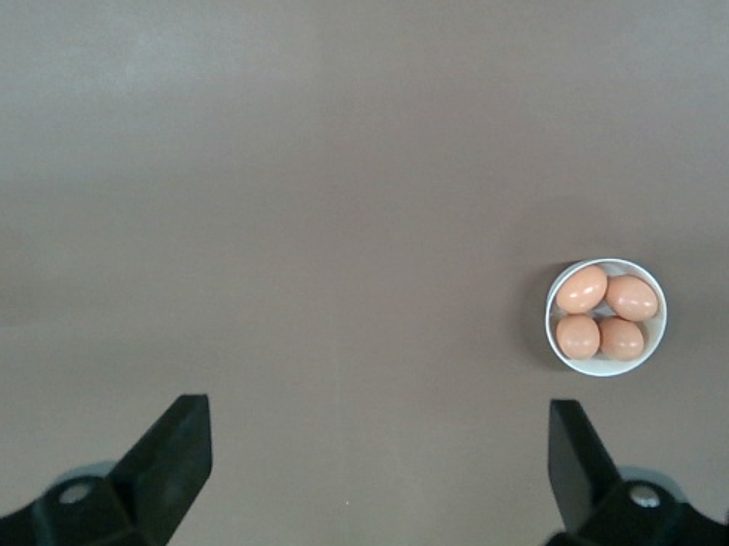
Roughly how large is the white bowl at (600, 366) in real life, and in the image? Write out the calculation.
Physical size ≈ 12.2 cm
Edge pixels: (545, 317), (665, 317)
Apparent size = 665 − 545 = 120 px
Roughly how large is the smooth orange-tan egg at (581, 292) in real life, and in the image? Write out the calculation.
Physical size ≈ 5.5 cm
Edge pixels: (561, 309), (605, 273)
Apparent size = √((605 − 561)² + (309 − 273)²) = 57 px
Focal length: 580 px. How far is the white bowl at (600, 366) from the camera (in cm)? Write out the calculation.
Distance = focal length × physical size ÷ apparent size = 580 × 12.2 ÷ 120 = 59.0 cm
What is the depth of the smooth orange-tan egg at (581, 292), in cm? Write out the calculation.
Distance = focal length × physical size ÷ apparent size = 580 × 5.5 ÷ 57 = 56.0 cm
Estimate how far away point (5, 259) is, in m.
0.585
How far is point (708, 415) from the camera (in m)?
0.626
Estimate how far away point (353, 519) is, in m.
0.635
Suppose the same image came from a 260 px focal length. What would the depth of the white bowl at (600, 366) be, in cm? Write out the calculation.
Distance = focal length × physical size ÷ apparent size = 260 × 12.2 ÷ 120 = 26.4 cm
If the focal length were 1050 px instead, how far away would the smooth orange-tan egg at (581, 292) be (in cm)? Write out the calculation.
Distance = focal length × physical size ÷ apparent size = 1050 × 5.5 ÷ 57 = 101.3 cm
